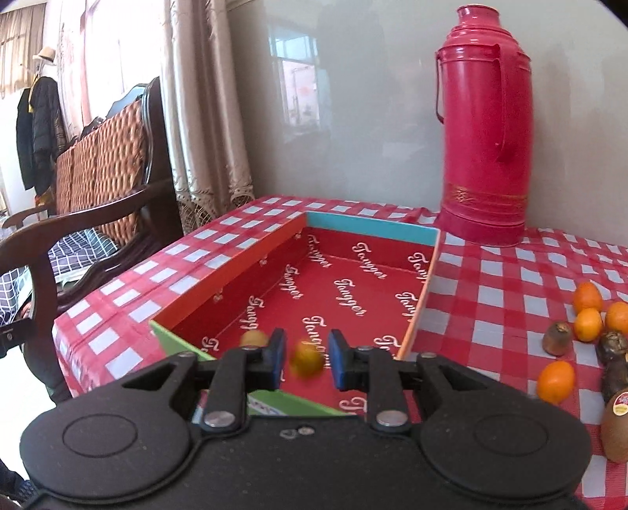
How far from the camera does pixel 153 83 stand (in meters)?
0.61

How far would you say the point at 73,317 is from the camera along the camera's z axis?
0.29 meters

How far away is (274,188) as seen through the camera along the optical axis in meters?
0.70

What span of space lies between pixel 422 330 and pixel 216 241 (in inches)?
13.38

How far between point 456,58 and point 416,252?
272mm

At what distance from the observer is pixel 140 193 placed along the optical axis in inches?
25.45

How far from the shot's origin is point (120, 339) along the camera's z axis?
256mm

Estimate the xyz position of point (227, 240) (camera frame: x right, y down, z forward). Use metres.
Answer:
(-0.126, -0.042, 0.452)

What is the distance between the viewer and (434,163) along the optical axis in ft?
1.59

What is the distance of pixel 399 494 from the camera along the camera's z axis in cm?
3.6

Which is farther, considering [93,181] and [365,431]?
[93,181]

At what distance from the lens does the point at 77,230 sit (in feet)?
1.66

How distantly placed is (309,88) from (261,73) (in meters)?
0.14

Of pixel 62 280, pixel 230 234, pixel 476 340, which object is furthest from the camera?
pixel 62 280

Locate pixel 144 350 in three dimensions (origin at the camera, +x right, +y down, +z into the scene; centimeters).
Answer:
(-15.6, 8.1, 24.1)

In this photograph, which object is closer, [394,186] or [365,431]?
[365,431]

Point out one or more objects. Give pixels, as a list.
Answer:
- small orange fruit [307,359]

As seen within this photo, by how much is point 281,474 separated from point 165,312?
0.618ft
